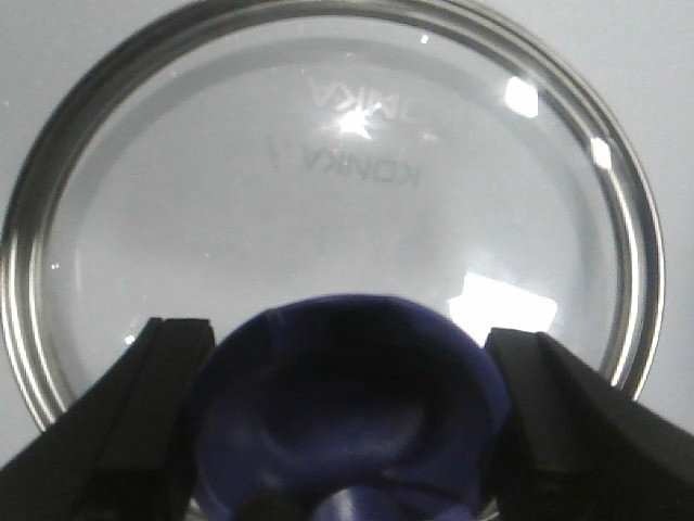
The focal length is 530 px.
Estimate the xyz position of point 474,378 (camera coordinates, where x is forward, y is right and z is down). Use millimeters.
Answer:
(86, 20, 23)

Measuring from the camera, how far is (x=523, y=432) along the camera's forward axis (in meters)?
0.09

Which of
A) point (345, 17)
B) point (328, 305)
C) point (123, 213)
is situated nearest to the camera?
point (328, 305)

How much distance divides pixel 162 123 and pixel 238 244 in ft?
0.14

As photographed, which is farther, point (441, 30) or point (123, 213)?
point (123, 213)

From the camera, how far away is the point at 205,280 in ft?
0.57

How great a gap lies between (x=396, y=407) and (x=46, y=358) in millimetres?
104

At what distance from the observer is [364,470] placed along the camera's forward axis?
0.08m

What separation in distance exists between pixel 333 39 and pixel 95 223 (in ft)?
0.29

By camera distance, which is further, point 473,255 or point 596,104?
point 473,255

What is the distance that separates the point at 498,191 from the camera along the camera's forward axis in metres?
0.18

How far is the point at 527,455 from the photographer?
0.269 feet

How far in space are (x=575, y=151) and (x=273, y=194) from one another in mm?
95

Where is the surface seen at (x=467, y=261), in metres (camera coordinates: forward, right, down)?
(0.182, 0.041, 0.008)

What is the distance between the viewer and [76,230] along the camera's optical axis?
0.506 feet

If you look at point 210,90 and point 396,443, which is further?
point 210,90

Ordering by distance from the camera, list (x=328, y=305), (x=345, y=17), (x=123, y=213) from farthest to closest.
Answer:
(x=123, y=213)
(x=345, y=17)
(x=328, y=305)

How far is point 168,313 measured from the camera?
0.17 m

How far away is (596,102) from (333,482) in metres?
0.11

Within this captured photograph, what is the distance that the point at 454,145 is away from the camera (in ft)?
0.57

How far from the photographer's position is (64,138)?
133 mm

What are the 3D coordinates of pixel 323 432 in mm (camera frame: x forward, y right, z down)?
(83, -4, 31)

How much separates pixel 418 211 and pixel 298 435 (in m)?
0.11
